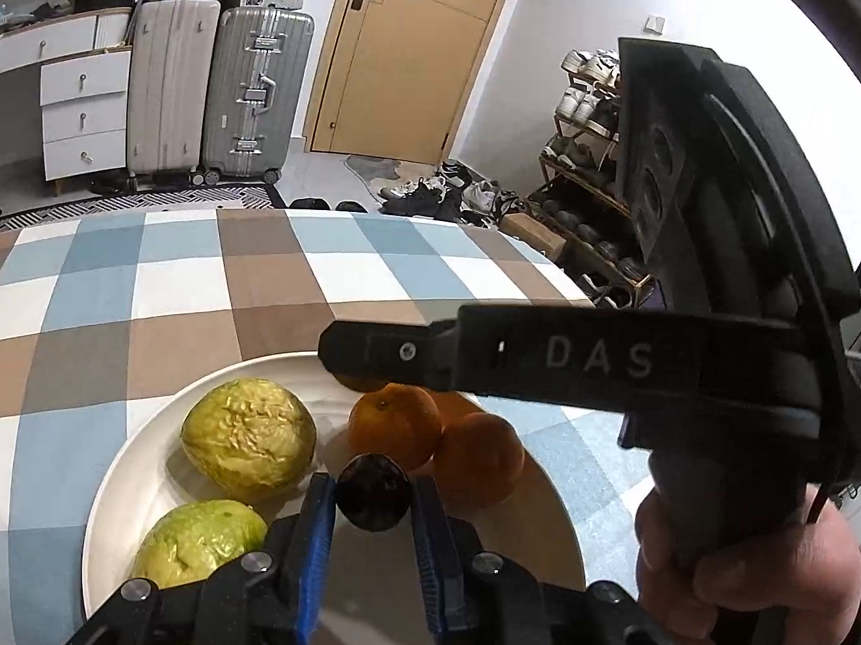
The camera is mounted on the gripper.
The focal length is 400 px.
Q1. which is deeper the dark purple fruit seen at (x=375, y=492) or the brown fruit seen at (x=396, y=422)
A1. the brown fruit

